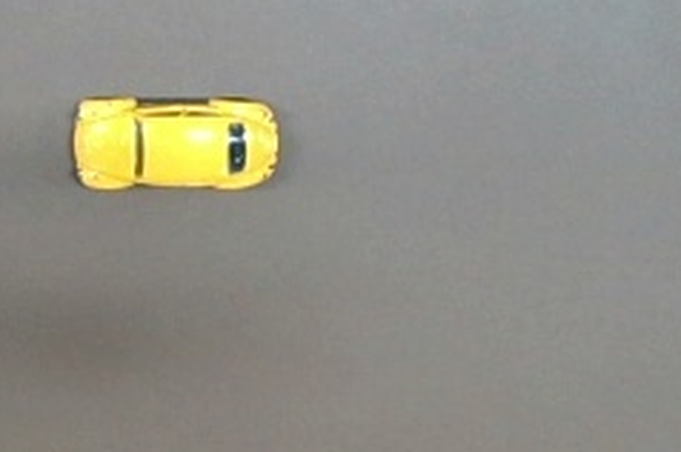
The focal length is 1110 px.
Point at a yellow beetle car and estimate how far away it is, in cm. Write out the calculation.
Pixel: (216, 144)
Edge pixels: (75, 144), (278, 144)
Apparent size = 278 - 75 = 203 px
True size ≈ 10.3 cm
Depth = focal length * true size / apparent size = 1110 * 10.3 / 203 = 56.3 cm
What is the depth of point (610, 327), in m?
0.594
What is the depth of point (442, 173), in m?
0.587
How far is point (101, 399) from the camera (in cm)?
61.6
